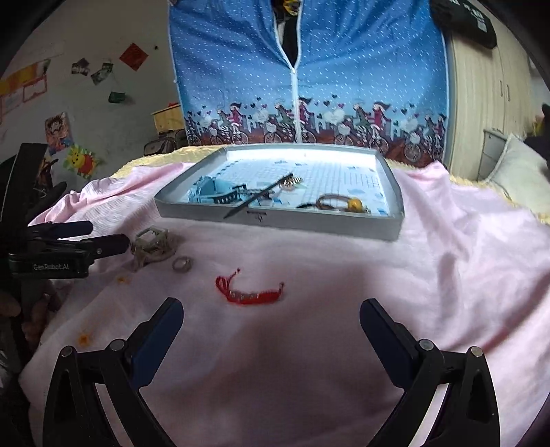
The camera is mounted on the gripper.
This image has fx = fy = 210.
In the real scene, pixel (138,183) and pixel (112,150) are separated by 1999 millimetres, point to point.
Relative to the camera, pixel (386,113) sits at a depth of 727 millimetres.
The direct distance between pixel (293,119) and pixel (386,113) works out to 450 millimetres.
